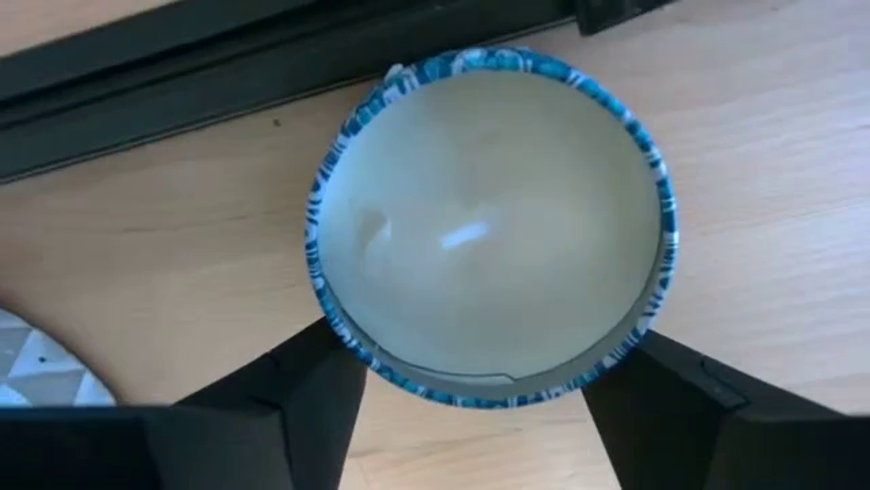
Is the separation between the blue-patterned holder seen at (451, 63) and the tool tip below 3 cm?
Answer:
no
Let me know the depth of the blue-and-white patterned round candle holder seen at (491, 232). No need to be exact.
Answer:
approximately 8 cm
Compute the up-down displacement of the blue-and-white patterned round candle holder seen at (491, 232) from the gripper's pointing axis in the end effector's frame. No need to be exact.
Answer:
up by 3 cm
